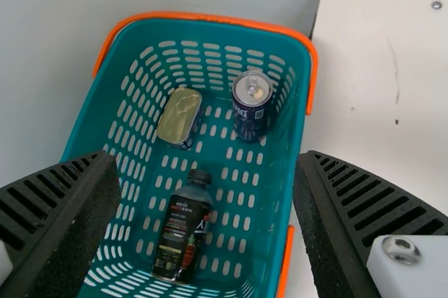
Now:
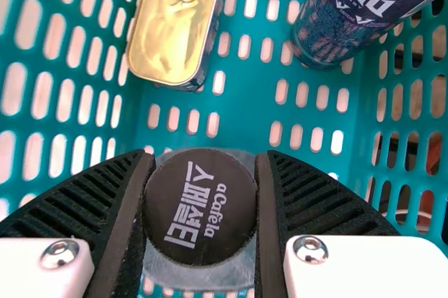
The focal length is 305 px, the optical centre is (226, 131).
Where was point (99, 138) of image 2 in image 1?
[139, 164]
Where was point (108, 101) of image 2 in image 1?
[146, 148]
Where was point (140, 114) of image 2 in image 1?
[158, 159]
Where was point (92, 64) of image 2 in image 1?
[143, 131]
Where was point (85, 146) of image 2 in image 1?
[134, 165]
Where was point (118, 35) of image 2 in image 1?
[154, 121]
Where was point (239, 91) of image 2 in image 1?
[208, 151]
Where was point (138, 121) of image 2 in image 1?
[157, 162]
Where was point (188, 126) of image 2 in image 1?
[181, 167]
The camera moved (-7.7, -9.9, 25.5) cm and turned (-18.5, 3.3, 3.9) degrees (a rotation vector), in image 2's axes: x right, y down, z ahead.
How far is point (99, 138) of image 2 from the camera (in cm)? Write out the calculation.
Match in image 1: (139, 164)
Lens distortion: small
Corrected for the turn = (139, 164) rotated by (18.5, -3.3, -3.9) degrees = (117, 71)
Parallax in y = 71 - 138 = -67 px
Pixels from centre = 71 - 131 = -60 px
Depth = (focal length · move down - pixels from centre · move ahead) / parallax = (305 · (-9.9) - (-60) · 25.5) / (-67) = (-3019.5 - (-1530)) / (-67) = -1489.5 / (-67) = 22.2 cm
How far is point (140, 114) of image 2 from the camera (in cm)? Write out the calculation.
Match in image 1: (158, 159)
Lens distortion: small
Corrected for the turn = (158, 159) rotated by (18.5, -3.3, -3.9) degrees = (136, 64)
Parallax in y = 64 - 114 = -50 px
Pixels from centre = 64 - 131 = -67 px
Depth = (focal length · move down - pixels from centre · move ahead) / parallax = (305 · (-9.9) - (-67) · 25.5) / (-50) = (-3019.5 - (-1708.5)) / (-50) = -1311 / (-50) = 26.2 cm
